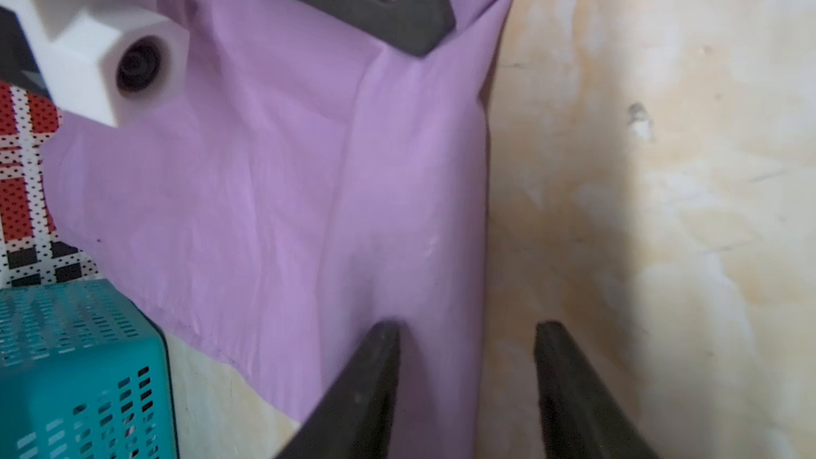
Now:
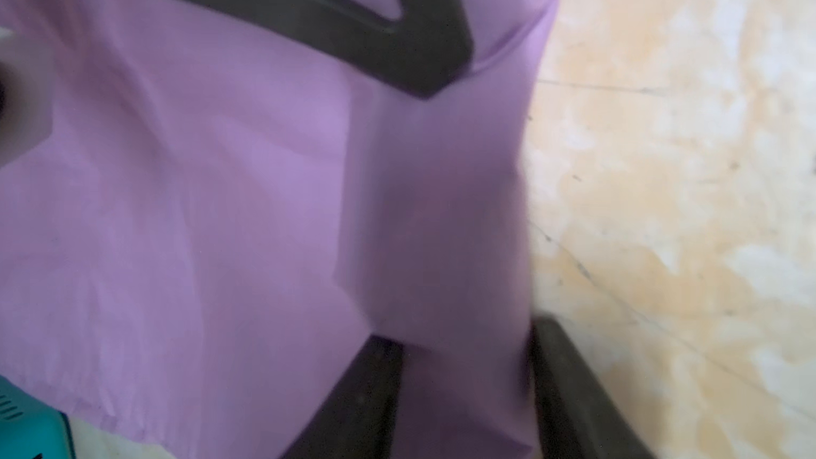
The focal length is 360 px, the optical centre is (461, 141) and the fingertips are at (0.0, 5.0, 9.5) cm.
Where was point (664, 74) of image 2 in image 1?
[526, 52]
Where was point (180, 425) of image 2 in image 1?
[241, 344]
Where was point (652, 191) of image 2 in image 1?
[523, 144]
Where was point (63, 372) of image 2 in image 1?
[168, 298]
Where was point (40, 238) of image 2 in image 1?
[155, 193]
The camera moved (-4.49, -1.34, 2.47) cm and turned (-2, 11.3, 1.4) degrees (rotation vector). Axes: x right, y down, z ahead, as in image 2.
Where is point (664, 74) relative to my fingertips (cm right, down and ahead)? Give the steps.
Match in image 1: (526, 52)
Lens distortion: small
Without the rotation = (526, 52) rotated by (2, -11.3, -1.4) degrees = (452, 39)
Parallax in x = 452 − 664 = -212 px
Pixels from centre = 452 − 461 = -9 px
Depth = (focal length × move right − pixels from centre × move ahead) / parallax = (360 × (-4.49) − (-9) × 2.47) / (-212) = (-1616.4 − (-22.23)) / (-212) = -1594.17 / (-212) = 7.5 cm
Right of the camera = (x − centre x) × depth / focal length = (664 − 461) × 7.5 / 360 = 4.2 cm
Down from the camera = (y − centre y) × depth / focal length = (74 − 141) × 7.5 / 360 = -1.4 cm
Offset = (right, down, depth) − fingertips = (4.2, -1.4, 7.5) − (0.0, 5.0, 9.5) = (4.2, -6.4, -2.0) cm
Would closing now pinch that exact spot? no
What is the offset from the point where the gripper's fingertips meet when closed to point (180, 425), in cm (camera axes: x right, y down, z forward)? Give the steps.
Match in image 1: (241, 344)
Lens distortion: small
Without the rotation = (241, 344) rotated by (2, -11.3, -1.4) degrees = (141, 365)
Parallax in y = 365 − 425 = -60 px
Pixels from centre = 365 − 141 = 224 px
Depth = (focal length × move down − pixels from centre × move ahead) / parallax = (360 × (-1.34) − 224 × 2.47) / (-60) = (-482.4 − 553.28) / (-60) = -1035.68 / (-60) = 17.3 cm
Right of the camera ≈ -13.6 cm
Down from the camera ≈ 12.8 cm
Offset = (right, down, depth) − fingertips = (-13.6, 12.8, 17.3) − (0.0, 5.0, 9.5) = (-13.6, 7.8, 7.8) cm
Would closing now pinch that exact spot? no
